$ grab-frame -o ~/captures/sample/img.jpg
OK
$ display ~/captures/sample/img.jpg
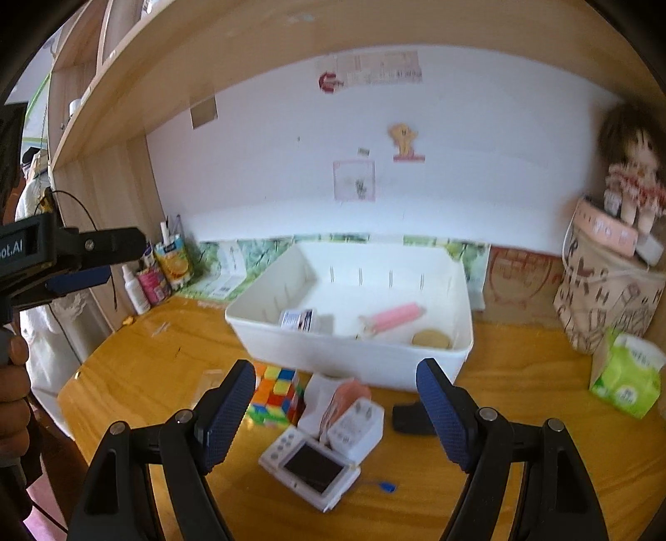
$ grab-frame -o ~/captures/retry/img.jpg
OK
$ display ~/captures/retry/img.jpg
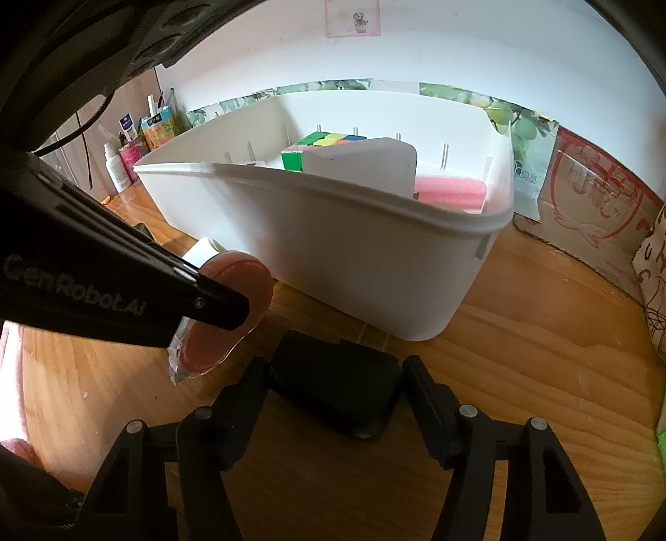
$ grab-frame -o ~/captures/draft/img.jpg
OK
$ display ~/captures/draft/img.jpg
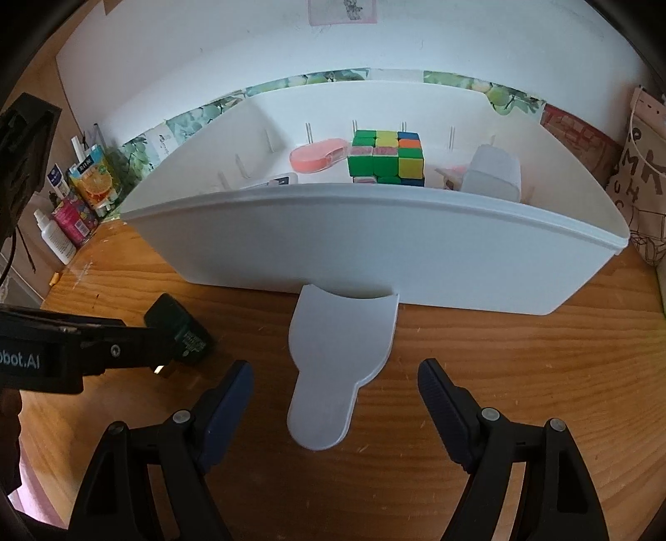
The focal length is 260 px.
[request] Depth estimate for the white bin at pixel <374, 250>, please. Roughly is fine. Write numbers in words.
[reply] Eleven centimetres
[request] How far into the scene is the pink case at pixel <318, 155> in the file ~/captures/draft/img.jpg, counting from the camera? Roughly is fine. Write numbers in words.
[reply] Twenty-five centimetres
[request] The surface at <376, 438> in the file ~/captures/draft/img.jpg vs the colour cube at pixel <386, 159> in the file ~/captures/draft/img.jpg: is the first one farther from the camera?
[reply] Nope
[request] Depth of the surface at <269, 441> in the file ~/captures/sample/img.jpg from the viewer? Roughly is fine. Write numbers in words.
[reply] Twenty-six centimetres
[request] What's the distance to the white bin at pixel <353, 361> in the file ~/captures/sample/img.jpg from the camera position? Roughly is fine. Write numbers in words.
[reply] Twenty-eight centimetres
